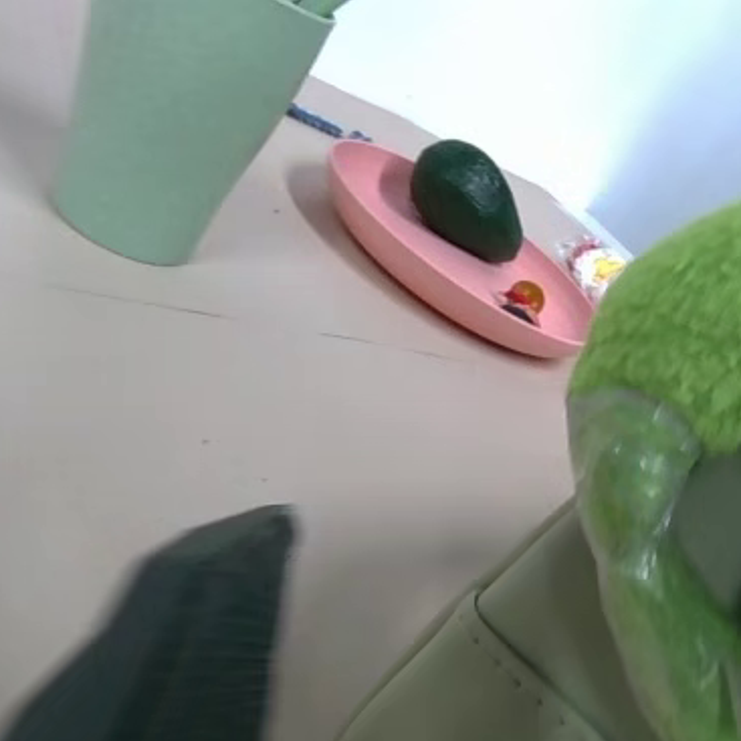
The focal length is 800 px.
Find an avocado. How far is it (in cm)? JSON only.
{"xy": [463, 198], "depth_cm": 46.1}
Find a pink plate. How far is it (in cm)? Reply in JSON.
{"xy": [449, 279], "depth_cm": 40.2}
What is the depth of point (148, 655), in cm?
6.6
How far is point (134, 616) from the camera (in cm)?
7.1
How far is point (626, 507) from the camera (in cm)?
9.6
